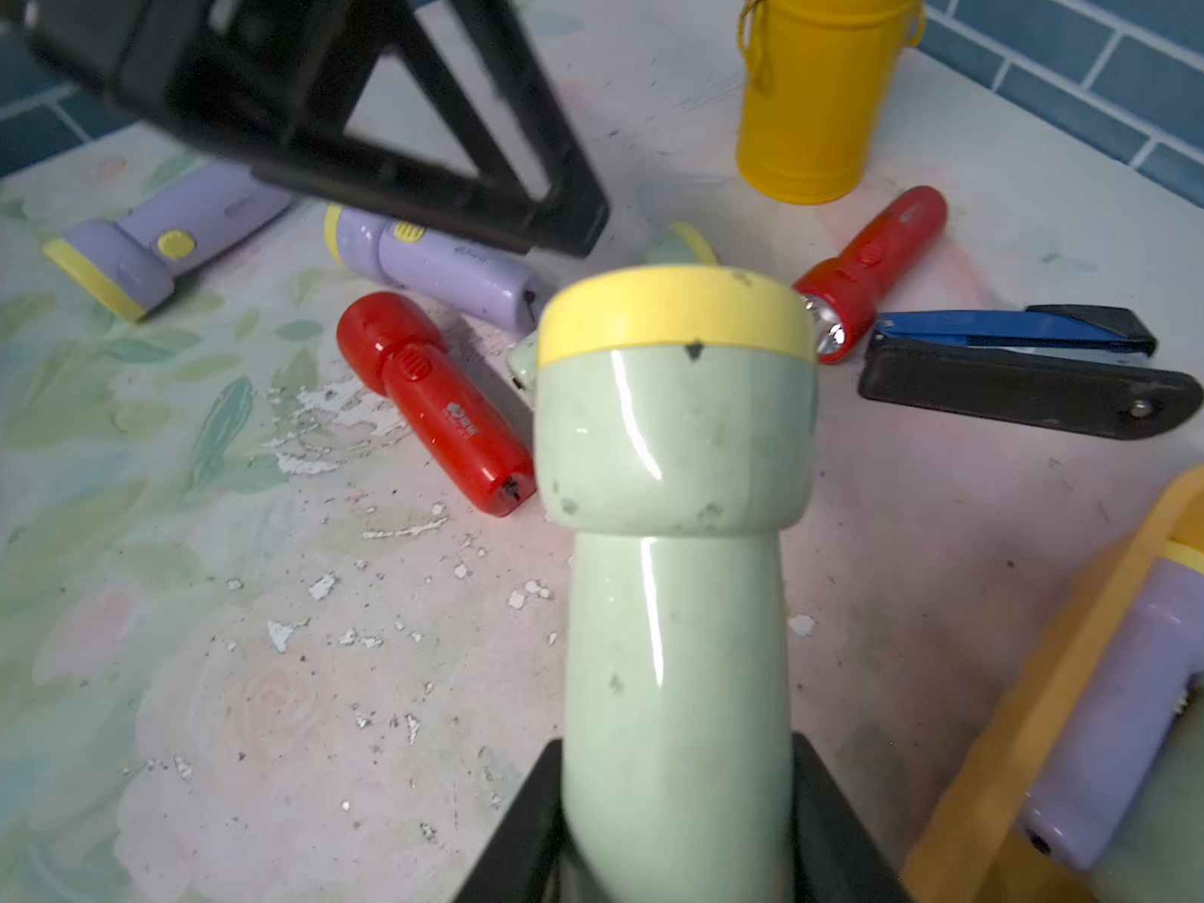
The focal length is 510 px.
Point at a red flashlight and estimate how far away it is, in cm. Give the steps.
Position in the image: (389, 340)
Edge pixels: (411, 426), (466, 377)
Size in pixels = √((466 - 411)² + (426 - 377)²) = 74 px
Real size ≈ 3.3 cm
Depth = focal length · real size / size in pixels = 510 · 3.3 / 74 = 22.7 cm
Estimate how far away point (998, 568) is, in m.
0.25
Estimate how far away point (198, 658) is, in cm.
22.7
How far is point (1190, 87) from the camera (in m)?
0.35
